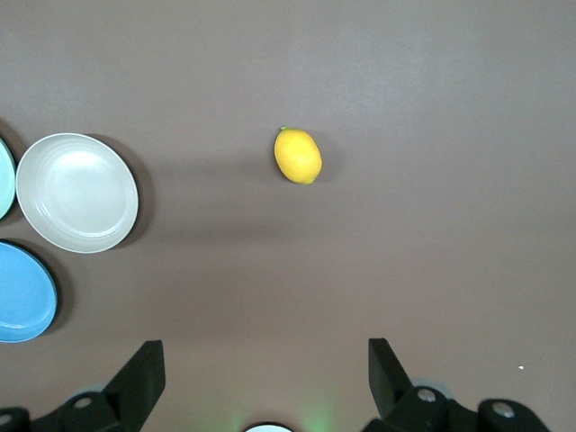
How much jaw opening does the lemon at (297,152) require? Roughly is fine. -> Around 3 inches
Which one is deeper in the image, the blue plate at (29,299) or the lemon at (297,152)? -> The blue plate
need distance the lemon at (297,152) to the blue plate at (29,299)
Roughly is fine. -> Around 21 inches
